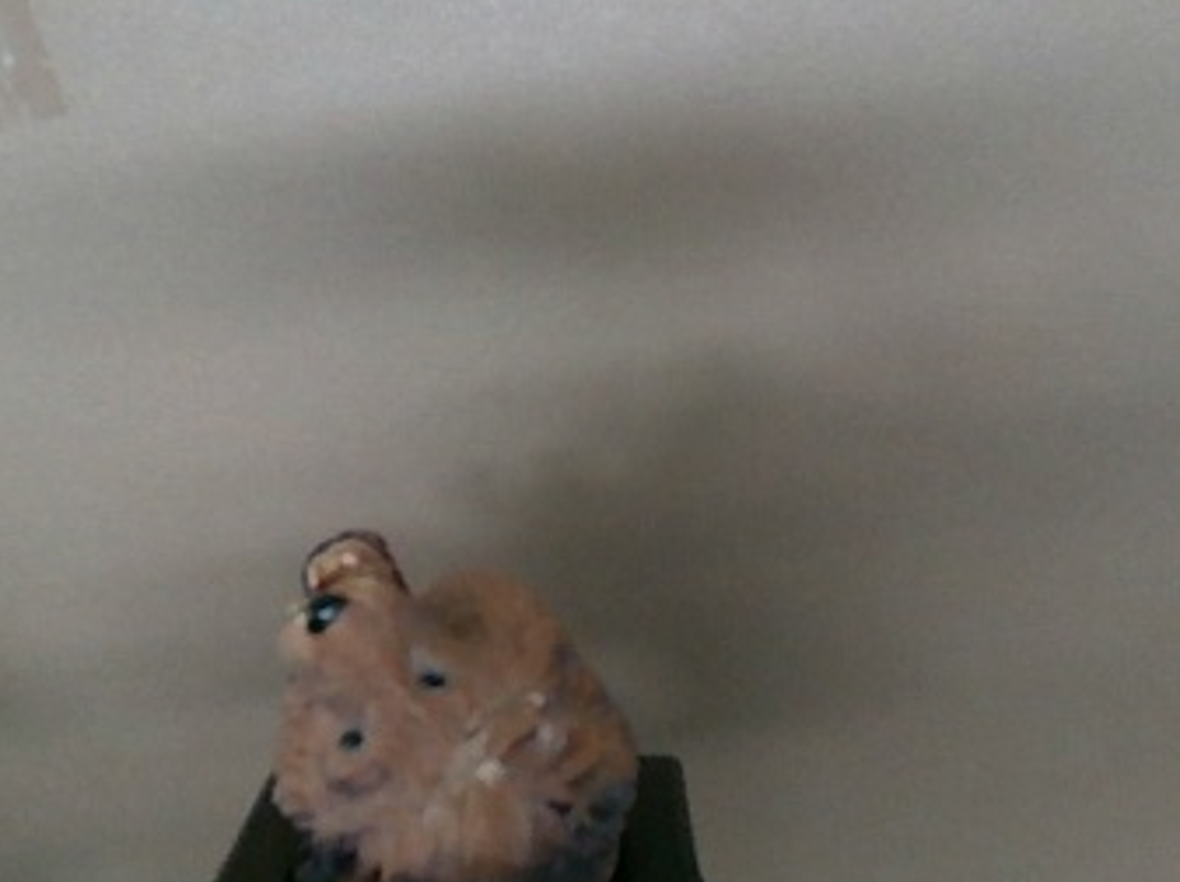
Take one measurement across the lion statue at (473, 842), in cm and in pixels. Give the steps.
Real size ~ 2.9 cm
Opposite edges: (302, 833), (617, 850)
Size in pixels = sqrt((617 - 302)**2 + (850 - 833)**2) = 315 px
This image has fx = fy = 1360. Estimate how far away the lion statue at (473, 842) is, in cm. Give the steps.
Distance from the camera = focal length * real size / size in pixels = 1360 * 2.9 / 315 = 12.5 cm
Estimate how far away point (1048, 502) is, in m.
0.254
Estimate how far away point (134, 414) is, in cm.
25.4
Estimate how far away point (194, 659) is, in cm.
26.5
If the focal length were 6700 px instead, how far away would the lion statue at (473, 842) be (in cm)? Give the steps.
Distance from the camera = focal length * real size / size in pixels = 6700 * 2.9 / 315 = 61.7 cm
